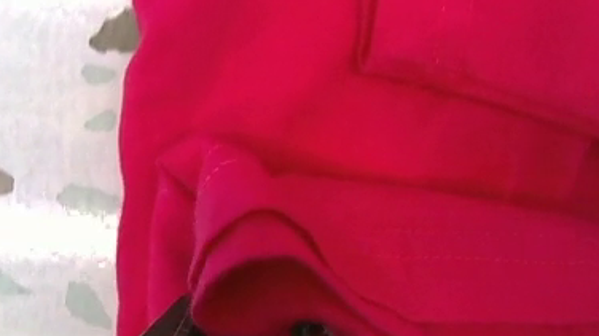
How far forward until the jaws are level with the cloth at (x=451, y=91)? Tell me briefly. Around 3.7cm to go.
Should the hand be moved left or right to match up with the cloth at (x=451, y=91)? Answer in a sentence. For the cloth at (x=451, y=91), it's right.
